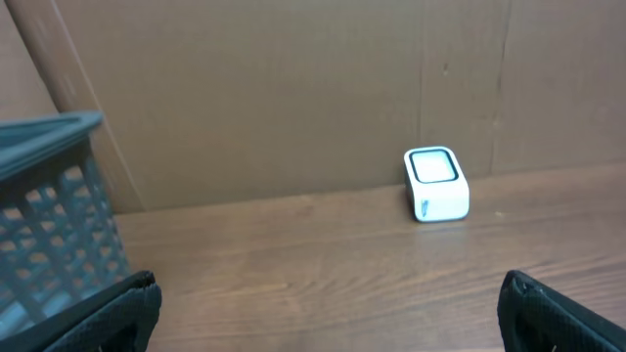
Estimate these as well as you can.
Operator: Distance of pixel [462, 152] from the lens, in mm? Reply in plain English.
Robot: Maybe 641 millimetres.
Operator: Depth of pixel [84, 89] from the viewer, in mm? Reply in plain English.
Robot: 662 millimetres from the camera.
Operator: is pixel [78, 154] closer than 160 millimetres to the camera
(Y/N)
Robot: N.
Operator: Is pixel [397, 214] or pixel [242, 162] the nearer one? Reply in plain English.
Robot: It's pixel [397, 214].
Operator: Depth reading at pixel [497, 201], in mm? Reply in plain English.
Robot: That's 570 millimetres.
